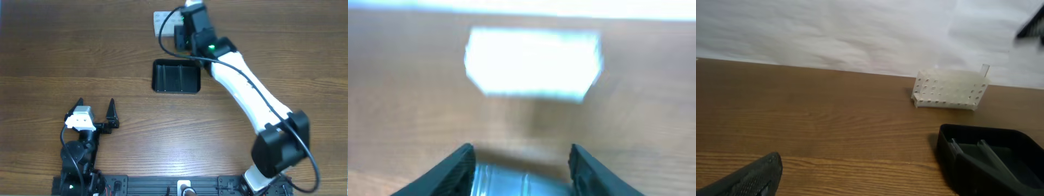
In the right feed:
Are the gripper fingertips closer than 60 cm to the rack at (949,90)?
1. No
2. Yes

2

